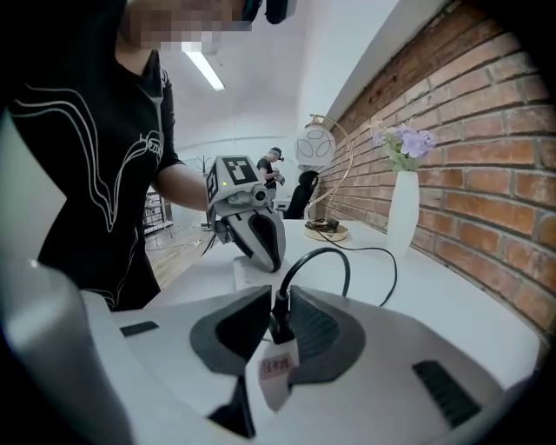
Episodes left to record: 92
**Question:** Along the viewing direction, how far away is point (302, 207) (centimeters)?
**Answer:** Around 140.1 centimeters.

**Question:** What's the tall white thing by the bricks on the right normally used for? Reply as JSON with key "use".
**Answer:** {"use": "holding flowers"}

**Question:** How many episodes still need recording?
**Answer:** 92 episodes

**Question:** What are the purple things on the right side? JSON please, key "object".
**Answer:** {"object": "flowers"}

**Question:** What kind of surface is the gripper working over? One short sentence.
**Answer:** It's working over a white tabletop.

